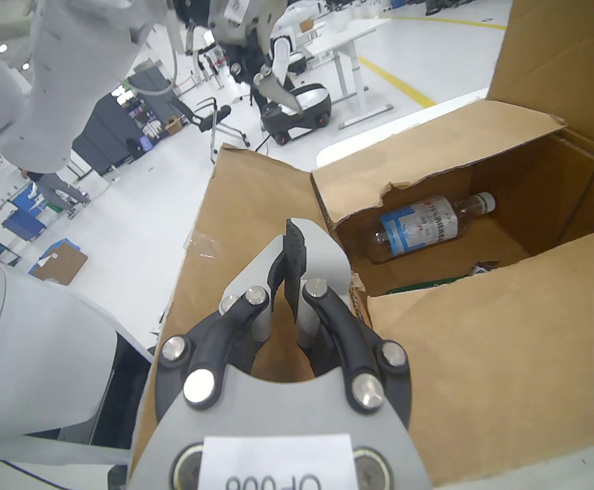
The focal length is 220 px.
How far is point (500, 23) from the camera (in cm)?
219.7
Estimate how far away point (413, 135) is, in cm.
25.3
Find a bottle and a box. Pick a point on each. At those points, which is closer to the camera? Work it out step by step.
Bottle: at (419, 225), depth ≈ 29.9 cm
Box: at (500, 349), depth ≈ 12.6 cm
Compare the depths: 12.6 < 29.9
Answer: box
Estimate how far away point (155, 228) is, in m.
2.150
